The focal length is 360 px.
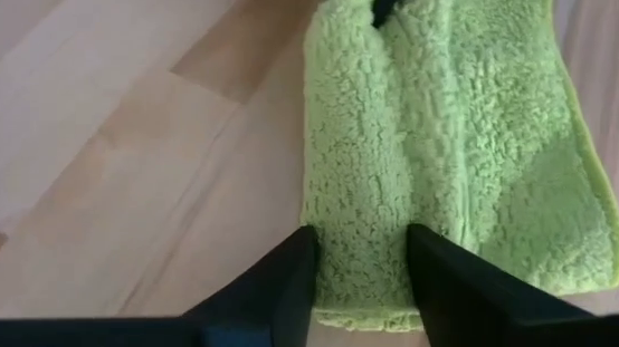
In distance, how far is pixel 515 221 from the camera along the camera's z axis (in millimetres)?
109

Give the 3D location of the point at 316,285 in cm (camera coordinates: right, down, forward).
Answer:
(0.2, 3.1, 9.9)

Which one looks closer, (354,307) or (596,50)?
(354,307)

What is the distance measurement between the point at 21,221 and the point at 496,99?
153mm

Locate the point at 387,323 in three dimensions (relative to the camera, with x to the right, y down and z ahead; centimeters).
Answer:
(2.2, 4.2, 10.0)

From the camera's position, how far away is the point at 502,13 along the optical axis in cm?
12.8

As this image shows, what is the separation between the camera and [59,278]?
0.10m

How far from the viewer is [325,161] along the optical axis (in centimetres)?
10.7

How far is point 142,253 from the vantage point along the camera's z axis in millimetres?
109

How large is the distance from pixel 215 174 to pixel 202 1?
0.07 meters

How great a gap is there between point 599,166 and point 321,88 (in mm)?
97

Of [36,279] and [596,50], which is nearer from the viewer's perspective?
[36,279]

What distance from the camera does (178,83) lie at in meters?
0.13

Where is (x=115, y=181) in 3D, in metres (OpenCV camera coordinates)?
(-0.060, 0.002, 0.115)

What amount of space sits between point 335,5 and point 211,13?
0.166 ft

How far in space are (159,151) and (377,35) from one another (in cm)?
8.0

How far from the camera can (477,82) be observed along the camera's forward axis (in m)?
0.12

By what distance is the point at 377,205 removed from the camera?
0.337 feet

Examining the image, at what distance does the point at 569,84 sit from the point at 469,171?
0.176 feet

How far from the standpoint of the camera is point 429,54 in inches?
4.44
